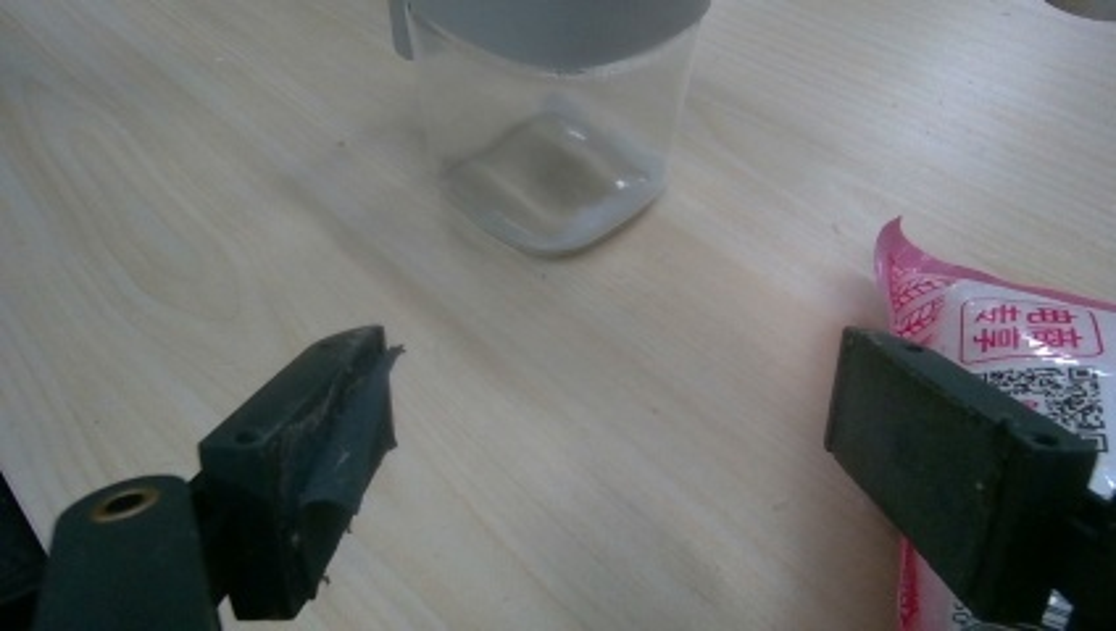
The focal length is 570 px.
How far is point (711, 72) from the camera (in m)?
0.269
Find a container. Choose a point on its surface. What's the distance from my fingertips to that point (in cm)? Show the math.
Where the fingertips would meet: at (602, 348), depth ≈ 11.2 cm
Container: at (514, 143), depth ≈ 23.0 cm
Forward = object depth - fingertip depth = 23.0 - 11.2 = 11.8 cm
Right of the fingertips ≈ -2.6 cm
Down from the fingertips ≈ -7.6 cm
Straight-line distance = √(forward² + right² + down²) = √(11.8² + (-2.6)² + (-7.6)²) = 14.3 cm
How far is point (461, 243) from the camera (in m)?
0.195
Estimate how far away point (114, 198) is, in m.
0.202
